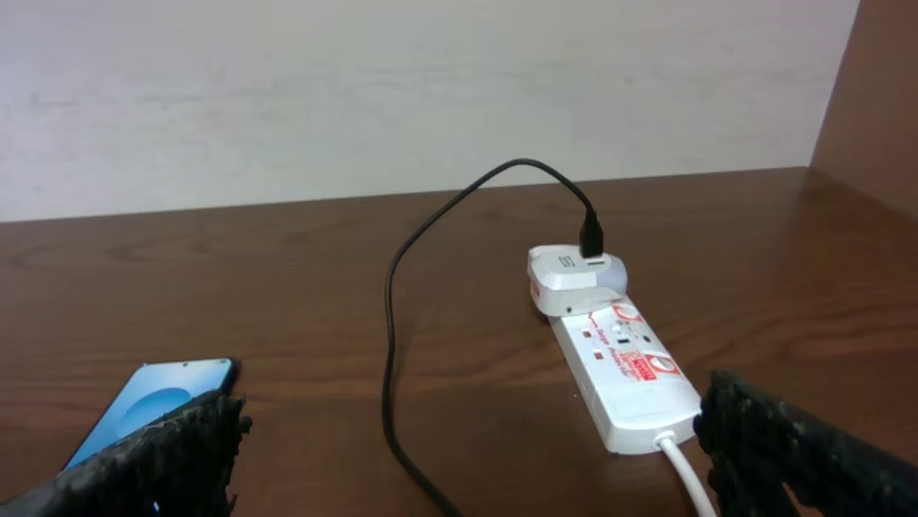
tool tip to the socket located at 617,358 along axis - 18.3 centimeters
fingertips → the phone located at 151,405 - 30.6 centimeters
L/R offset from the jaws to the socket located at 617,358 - 10.8 centimeters right
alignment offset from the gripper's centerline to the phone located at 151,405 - 20.6 centimeters left and 15.0 centimeters down
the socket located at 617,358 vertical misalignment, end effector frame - 11.9 centimeters down
